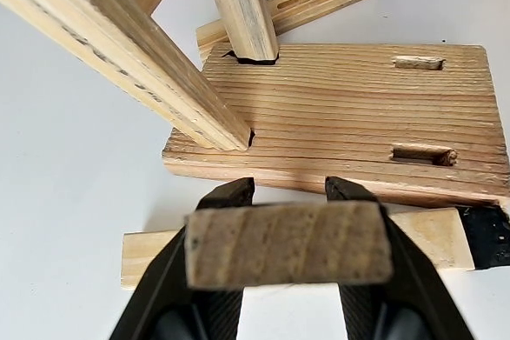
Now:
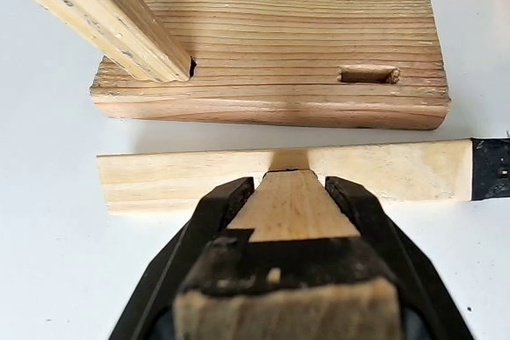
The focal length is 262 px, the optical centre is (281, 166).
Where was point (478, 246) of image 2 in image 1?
out of view
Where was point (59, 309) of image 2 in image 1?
out of view
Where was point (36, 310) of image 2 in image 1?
out of view
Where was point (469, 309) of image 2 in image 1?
out of view
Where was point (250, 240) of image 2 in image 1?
on the gripper
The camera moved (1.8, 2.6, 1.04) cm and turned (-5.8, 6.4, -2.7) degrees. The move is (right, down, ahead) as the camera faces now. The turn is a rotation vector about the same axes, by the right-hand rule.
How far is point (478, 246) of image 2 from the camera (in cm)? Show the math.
Same point in image 1: out of view, so can't triangulate
Depth by eye ≈ 16.1 cm
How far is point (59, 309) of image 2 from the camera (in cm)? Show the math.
Same point in image 1: out of view, so can't triangulate
Depth by eye ≈ 14.8 cm
